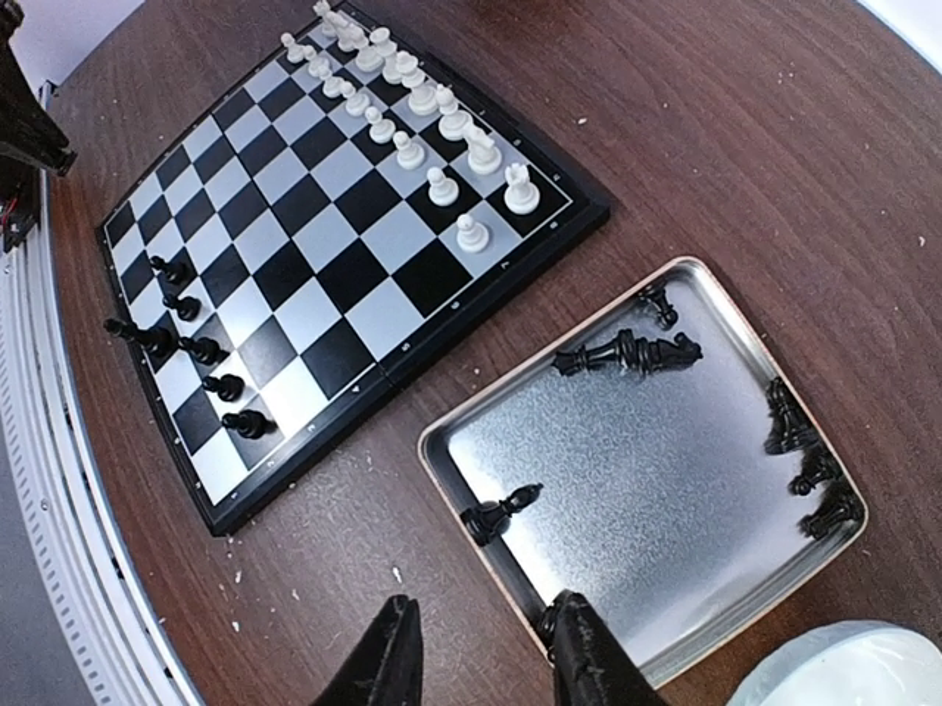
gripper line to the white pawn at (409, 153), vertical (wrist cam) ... 3 inches up
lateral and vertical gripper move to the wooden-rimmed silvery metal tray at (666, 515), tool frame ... 3 inches right and 3 inches down
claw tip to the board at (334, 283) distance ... 8 inches
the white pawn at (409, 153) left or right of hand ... left
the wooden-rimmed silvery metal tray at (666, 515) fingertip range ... 6 inches
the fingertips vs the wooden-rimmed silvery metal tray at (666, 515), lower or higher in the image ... lower
